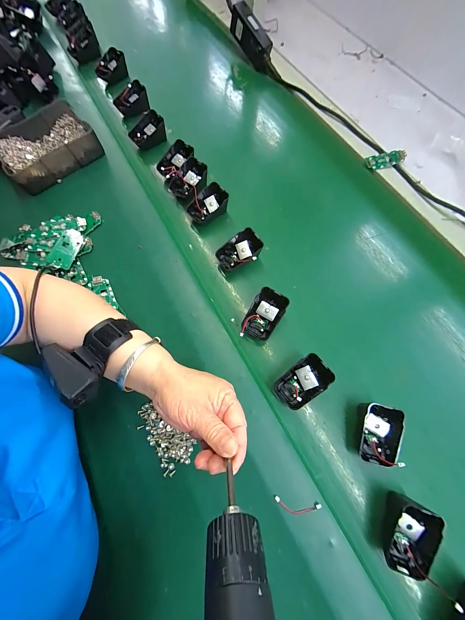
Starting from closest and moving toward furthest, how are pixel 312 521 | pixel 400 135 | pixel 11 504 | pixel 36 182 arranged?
pixel 11 504
pixel 312 521
pixel 36 182
pixel 400 135

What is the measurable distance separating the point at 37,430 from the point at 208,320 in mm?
220

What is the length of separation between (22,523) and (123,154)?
54.0cm

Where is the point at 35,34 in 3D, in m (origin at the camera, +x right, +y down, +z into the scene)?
(-0.450, -0.628, 0.542)

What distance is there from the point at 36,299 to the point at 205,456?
0.775 feet

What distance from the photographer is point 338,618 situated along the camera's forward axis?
242mm

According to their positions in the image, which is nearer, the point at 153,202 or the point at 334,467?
the point at 334,467

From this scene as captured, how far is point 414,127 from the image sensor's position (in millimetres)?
536

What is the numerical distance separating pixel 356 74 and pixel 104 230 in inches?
27.77

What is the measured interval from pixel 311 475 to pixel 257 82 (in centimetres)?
78.9

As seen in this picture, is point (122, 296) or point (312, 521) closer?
point (312, 521)

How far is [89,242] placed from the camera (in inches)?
15.32

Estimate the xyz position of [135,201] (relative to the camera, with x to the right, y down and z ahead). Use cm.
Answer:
(-17.7, -19.9, 43.5)

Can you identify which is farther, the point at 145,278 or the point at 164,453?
the point at 145,278

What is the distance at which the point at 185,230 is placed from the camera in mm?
410

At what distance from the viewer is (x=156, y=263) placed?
0.38 metres

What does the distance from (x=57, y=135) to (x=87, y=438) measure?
54.4 cm

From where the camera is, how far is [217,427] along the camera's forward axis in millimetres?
206

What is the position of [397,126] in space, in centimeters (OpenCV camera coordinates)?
(38.1, -42.4, 55.0)

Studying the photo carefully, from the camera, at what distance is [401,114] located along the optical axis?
1.776 ft

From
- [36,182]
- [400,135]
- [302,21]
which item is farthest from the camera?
[302,21]

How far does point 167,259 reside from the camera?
38.6 cm

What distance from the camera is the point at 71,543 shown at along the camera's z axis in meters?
0.20
